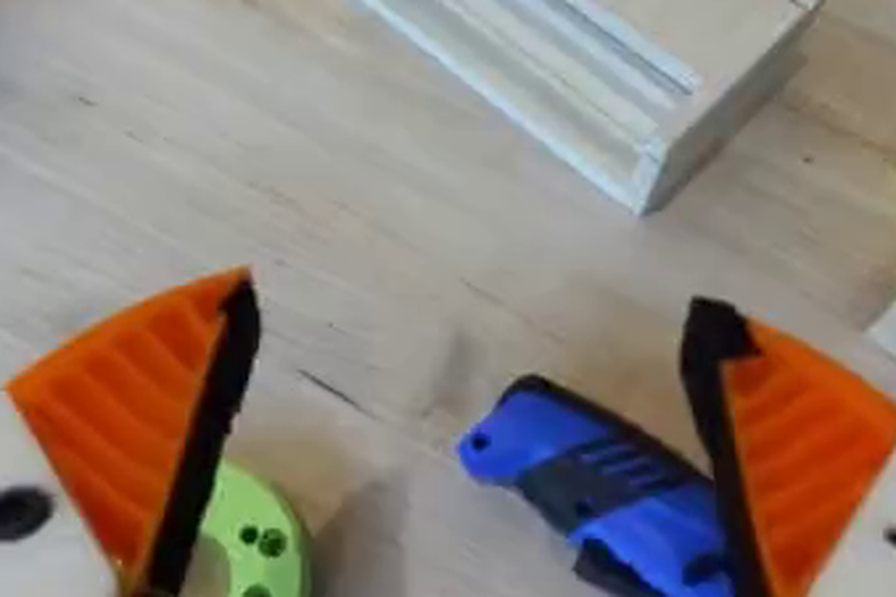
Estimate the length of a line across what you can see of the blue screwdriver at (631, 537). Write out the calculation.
Real size ≈ 5.2 cm
Opposite edges: (594, 586), (687, 464)
Apparent size = sqrt((687 - 594)^2 + (586 - 464)^2) = 153 px
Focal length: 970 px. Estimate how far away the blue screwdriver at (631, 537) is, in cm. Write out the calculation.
Depth = focal length * real size / apparent size = 970 * 5.2 / 153 = 33.0 cm
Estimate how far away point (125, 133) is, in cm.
42.1
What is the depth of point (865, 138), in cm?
42.7
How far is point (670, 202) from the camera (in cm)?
41.1
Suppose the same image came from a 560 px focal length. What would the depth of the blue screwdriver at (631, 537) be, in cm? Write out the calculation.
Depth = focal length * real size / apparent size = 560 * 5.2 / 153 = 19.0 cm
